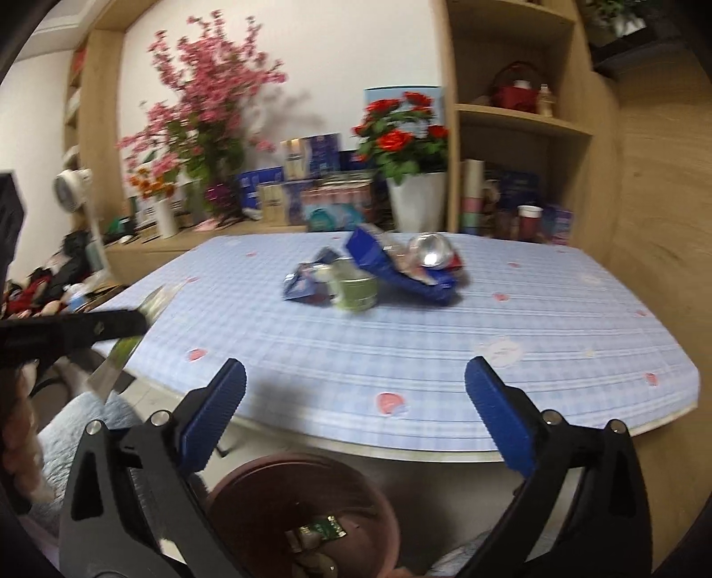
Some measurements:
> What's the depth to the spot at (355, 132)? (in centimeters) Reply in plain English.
Around 67.0 cm.
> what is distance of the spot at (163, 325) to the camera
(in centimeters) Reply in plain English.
37.5 cm or so.
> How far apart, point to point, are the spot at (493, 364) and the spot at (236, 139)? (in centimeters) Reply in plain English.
Roughly 123.8 cm.
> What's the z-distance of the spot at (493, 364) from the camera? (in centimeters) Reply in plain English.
The depth is 27.5 cm.
